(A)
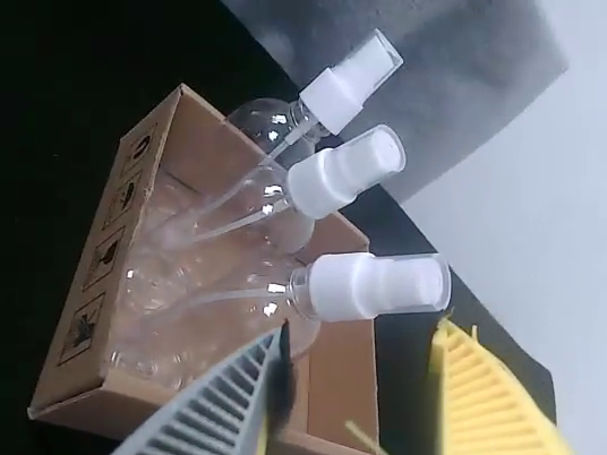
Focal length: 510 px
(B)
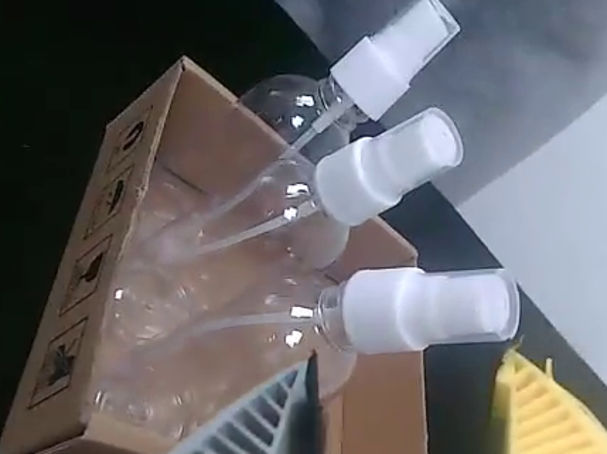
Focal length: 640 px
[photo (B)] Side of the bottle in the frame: left.
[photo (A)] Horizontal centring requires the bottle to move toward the right.
